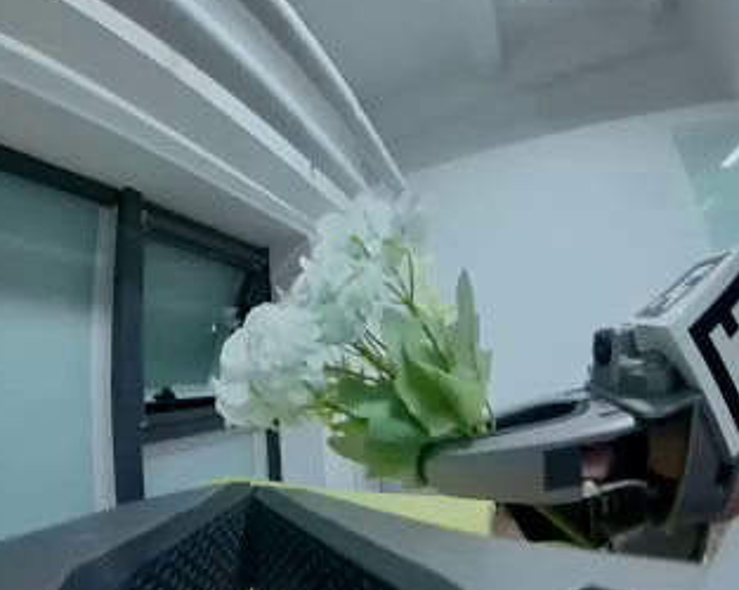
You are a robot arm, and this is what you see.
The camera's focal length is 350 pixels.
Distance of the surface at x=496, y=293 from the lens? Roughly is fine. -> 251cm
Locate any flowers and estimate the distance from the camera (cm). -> x=357, y=331, 16cm
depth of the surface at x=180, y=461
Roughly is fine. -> 116cm
